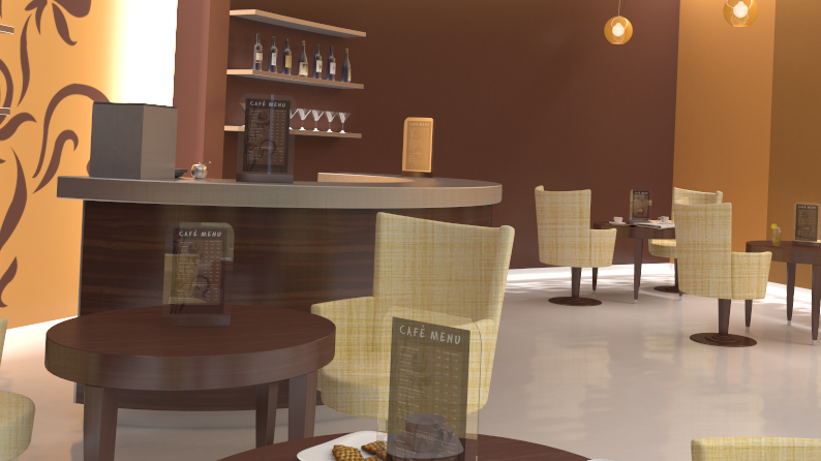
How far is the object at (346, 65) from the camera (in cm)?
784.3
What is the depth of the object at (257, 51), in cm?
696.9
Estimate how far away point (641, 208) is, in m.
8.647
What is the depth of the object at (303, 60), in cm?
742.8
